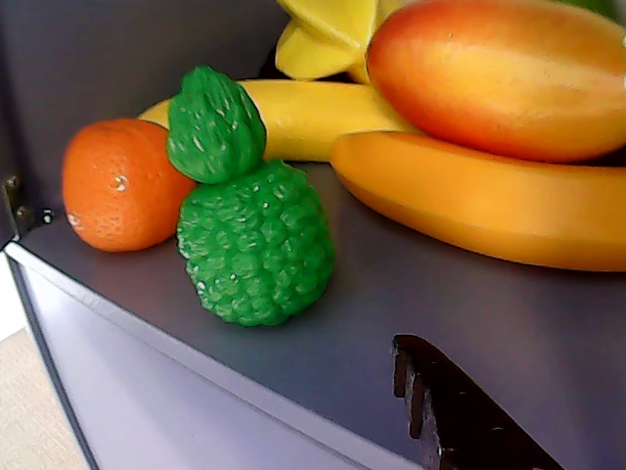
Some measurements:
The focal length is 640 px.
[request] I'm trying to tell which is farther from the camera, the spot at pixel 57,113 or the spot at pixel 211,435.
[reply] The spot at pixel 57,113
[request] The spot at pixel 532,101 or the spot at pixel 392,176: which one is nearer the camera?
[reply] The spot at pixel 532,101
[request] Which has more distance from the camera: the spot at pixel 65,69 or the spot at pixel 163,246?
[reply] The spot at pixel 65,69
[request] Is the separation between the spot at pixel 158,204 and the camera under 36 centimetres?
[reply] Yep
